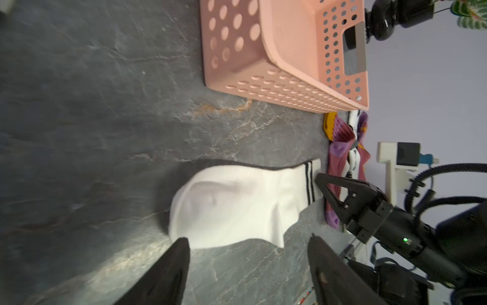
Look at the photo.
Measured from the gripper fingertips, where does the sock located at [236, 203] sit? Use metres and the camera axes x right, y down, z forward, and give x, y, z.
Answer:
(-0.010, 0.001, 0.082)
